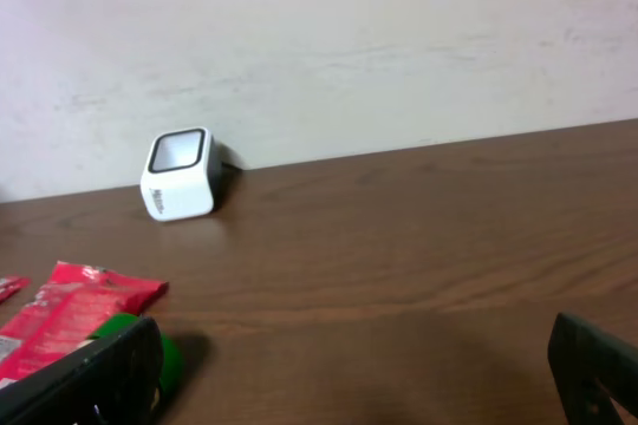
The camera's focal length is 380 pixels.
Swinging the camera to the left, is the white cube scanner lost from view later or earlier than the middle of the current shot?
later
If you rotated this photo by 180 degrees, would the package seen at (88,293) be the higher of the two, compared with the white cube scanner?
yes
To crop the white cube scanner out of the photo while keeping the package, which edge should you trim from: top or bottom?
top
If the image were cropped to keep only x >= width / 2, would the white cube scanner be cut out?
yes
